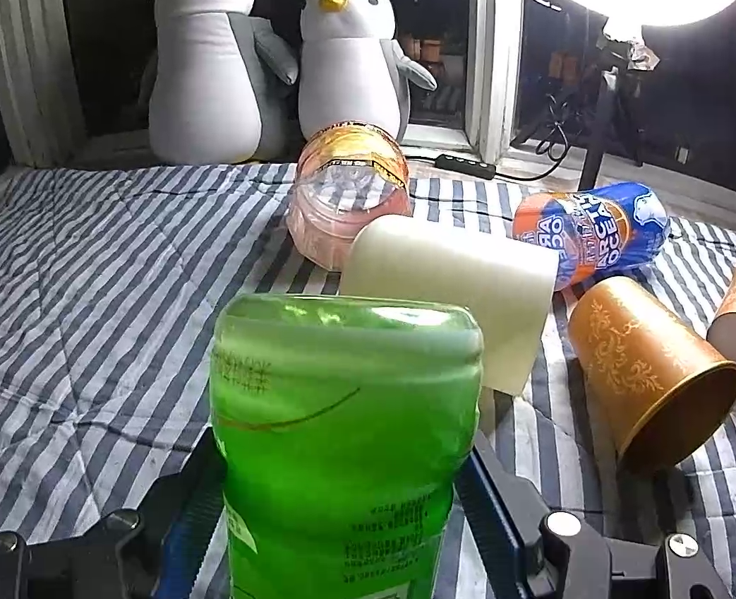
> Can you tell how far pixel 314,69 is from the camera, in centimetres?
42.3 cm
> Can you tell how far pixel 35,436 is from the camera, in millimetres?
182 mm
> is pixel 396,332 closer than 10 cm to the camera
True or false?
true
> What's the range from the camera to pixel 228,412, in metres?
0.081 m
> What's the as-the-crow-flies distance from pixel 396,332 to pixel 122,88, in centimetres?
74.4 cm
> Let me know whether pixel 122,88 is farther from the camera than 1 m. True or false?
false
